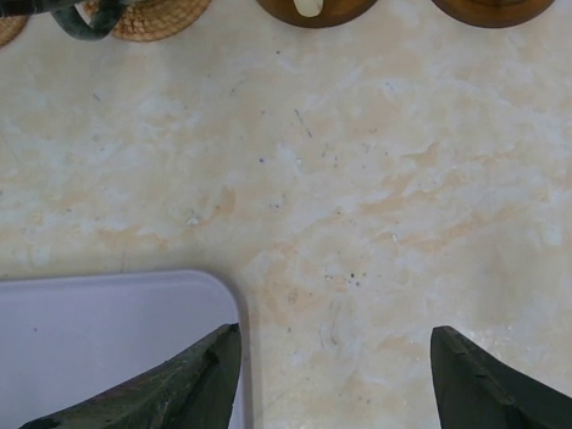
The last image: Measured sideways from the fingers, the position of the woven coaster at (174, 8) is 4.8 in to the left.
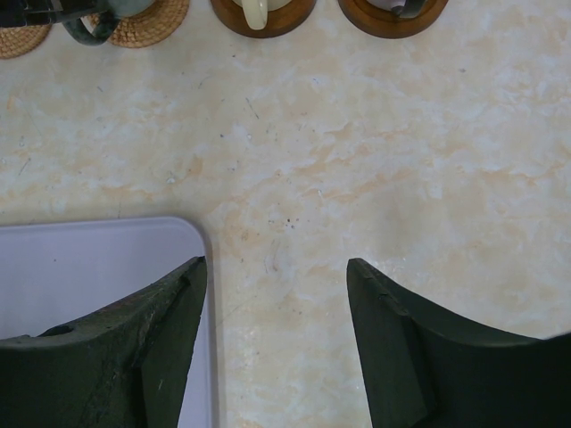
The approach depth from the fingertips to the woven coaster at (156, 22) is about 11.3 in.
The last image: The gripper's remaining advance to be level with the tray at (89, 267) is 3.4 in.
